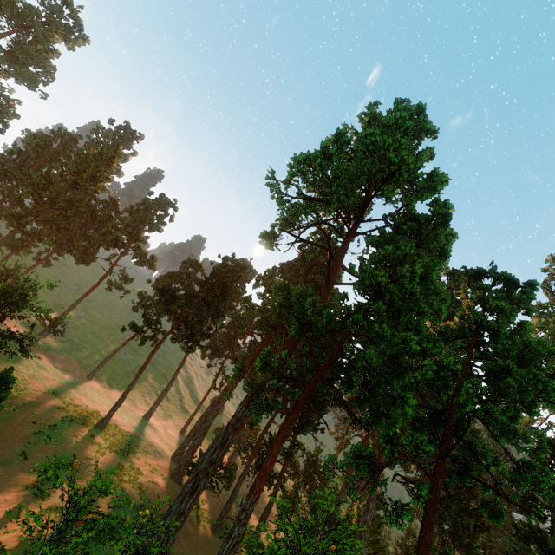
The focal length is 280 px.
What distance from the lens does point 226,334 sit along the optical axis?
49781 millimetres

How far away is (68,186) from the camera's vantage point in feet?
151

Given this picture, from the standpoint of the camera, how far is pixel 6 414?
923 inches

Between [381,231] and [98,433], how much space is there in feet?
105

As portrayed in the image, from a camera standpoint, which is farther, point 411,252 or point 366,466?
point 411,252

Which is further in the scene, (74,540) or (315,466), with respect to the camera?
(315,466)

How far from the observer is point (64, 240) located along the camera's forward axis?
47656 millimetres

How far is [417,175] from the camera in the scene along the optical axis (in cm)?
2292

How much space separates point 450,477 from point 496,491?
5.05 meters

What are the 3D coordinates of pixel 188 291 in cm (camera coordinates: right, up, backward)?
(-1142, -184, -3566)

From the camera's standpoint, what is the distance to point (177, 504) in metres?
18.4

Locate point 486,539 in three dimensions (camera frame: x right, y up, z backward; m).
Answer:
(24.57, -30.90, -32.69)

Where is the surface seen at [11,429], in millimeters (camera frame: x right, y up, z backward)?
(-21641, -12391, -22594)

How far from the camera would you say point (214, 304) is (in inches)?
1409

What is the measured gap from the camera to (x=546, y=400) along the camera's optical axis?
14.7 meters

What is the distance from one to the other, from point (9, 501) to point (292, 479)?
34067mm

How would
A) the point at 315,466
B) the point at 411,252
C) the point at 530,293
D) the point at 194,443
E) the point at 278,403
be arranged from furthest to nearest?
the point at 315,466 > the point at 194,443 > the point at 530,293 > the point at 411,252 > the point at 278,403

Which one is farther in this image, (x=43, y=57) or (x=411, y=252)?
(x=43, y=57)

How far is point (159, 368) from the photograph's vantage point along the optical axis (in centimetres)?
6053

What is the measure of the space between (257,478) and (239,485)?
53.4 ft

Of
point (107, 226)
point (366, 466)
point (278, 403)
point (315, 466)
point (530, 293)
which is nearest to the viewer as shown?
point (366, 466)

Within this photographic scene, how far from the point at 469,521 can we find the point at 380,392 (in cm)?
3239

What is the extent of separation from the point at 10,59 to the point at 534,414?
99.7m
